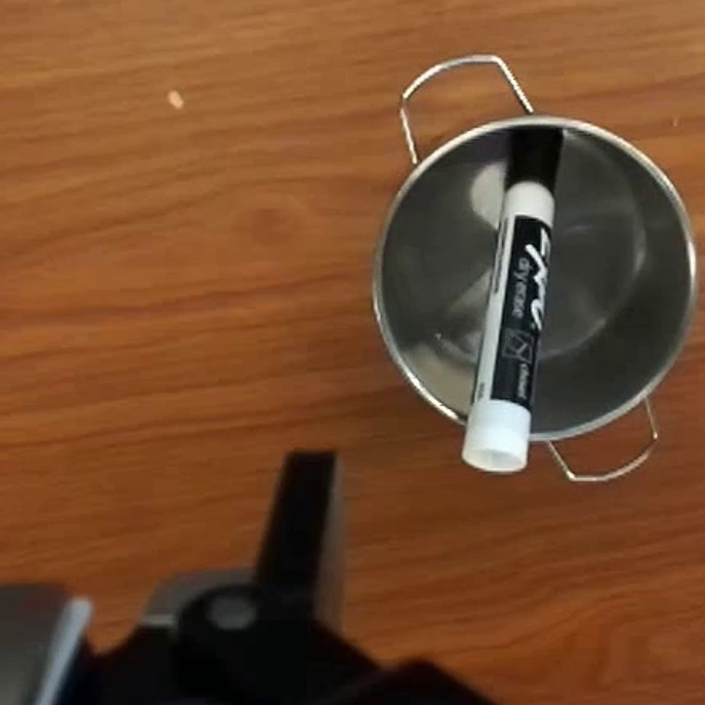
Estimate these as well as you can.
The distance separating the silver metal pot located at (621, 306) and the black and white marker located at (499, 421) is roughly 10 cm.
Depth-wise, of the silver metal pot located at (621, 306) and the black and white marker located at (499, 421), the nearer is the black and white marker.
